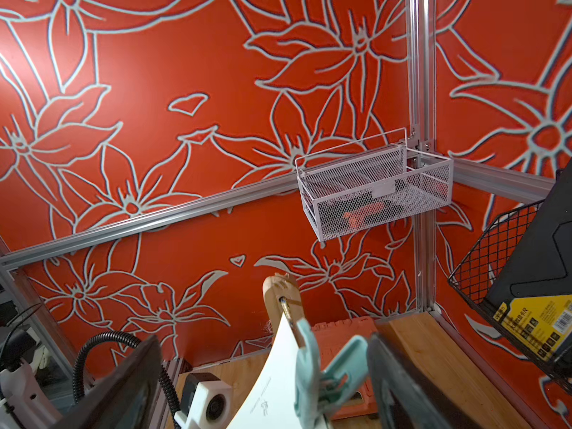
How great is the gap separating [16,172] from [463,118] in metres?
0.919

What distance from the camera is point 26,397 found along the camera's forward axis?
0.245 meters

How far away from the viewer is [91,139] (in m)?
0.475

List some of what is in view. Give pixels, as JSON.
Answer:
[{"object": "teal clothespin", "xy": [316, 374]}]

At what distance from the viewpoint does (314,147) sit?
0.554m

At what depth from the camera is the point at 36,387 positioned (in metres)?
0.259

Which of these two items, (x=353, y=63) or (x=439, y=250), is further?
(x=439, y=250)

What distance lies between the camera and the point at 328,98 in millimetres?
521

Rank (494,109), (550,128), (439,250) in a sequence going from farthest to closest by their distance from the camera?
(439,250) → (494,109) → (550,128)

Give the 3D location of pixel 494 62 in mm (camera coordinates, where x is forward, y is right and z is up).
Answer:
(388, 313, 215)

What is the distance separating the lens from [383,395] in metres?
0.089

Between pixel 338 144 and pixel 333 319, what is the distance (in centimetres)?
47.5

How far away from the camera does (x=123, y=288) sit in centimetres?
60.6

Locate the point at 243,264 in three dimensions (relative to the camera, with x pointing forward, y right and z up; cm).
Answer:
(63.3, -11.5, -12.3)

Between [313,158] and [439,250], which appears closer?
[313,158]

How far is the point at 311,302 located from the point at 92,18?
0.778 m

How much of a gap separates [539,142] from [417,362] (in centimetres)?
46.6

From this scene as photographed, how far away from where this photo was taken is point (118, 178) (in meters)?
0.510
